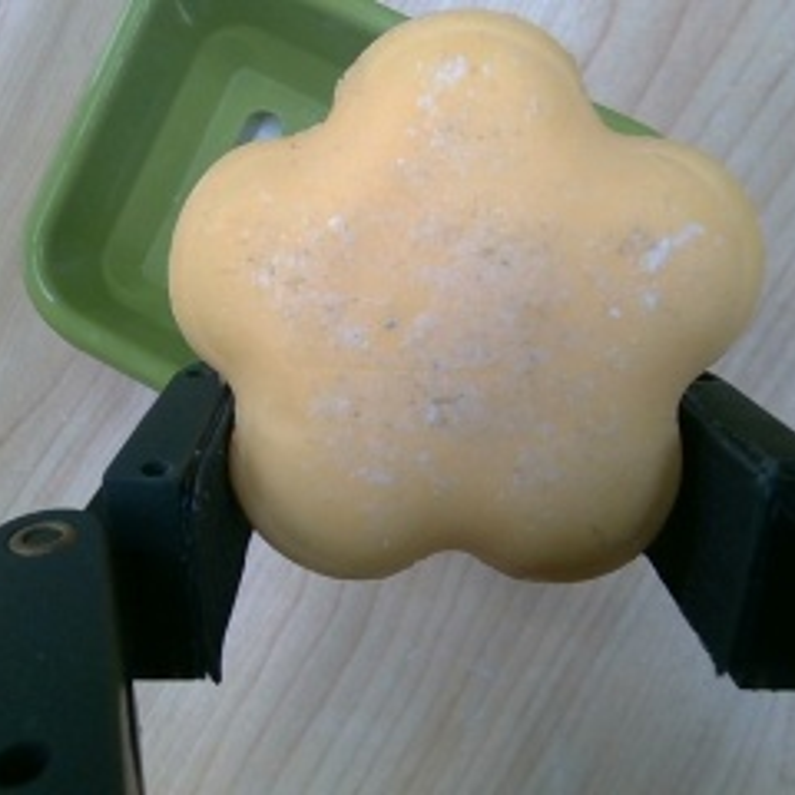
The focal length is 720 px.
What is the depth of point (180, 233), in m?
0.068
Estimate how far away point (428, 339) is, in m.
0.062
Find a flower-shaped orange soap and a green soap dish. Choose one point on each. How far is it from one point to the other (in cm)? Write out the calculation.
Flower-shaped orange soap: at (468, 266), depth ≈ 6.1 cm
Green soap dish: at (220, 74), depth ≈ 16.9 cm
Difference in the image plane ≈ 7.8 cm
Depth difference = 16.9 − 6.1 = 10.8 cm
Straight-line distance = √(difference in the image plane² + depth difference²) = √(7.8² + 10.8²) = 13.3 cm
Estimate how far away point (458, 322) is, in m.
0.062
